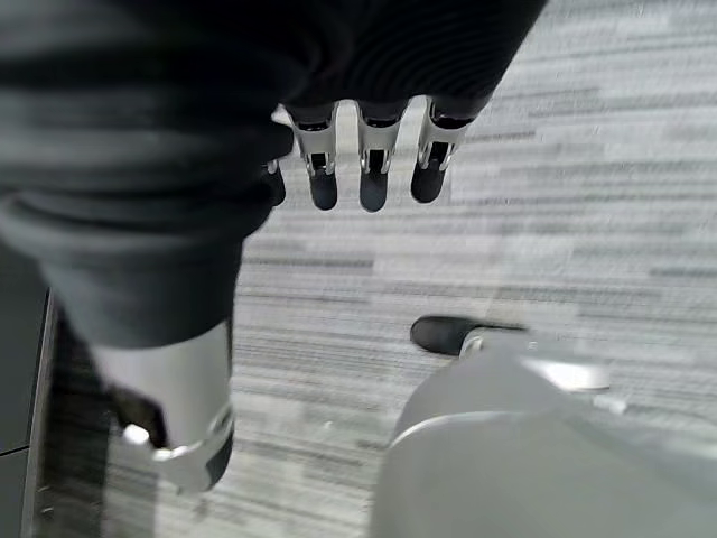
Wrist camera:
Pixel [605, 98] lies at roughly twenty-one inches from the camera.
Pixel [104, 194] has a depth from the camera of two inches.
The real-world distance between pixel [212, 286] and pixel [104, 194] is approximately one inch.
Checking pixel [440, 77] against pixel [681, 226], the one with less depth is pixel [440, 77].
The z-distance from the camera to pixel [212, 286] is three inches.
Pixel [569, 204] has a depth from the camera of twenty-one inches.
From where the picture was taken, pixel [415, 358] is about twenty-three inches away.
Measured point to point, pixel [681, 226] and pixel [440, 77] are twenty-four inches apart.
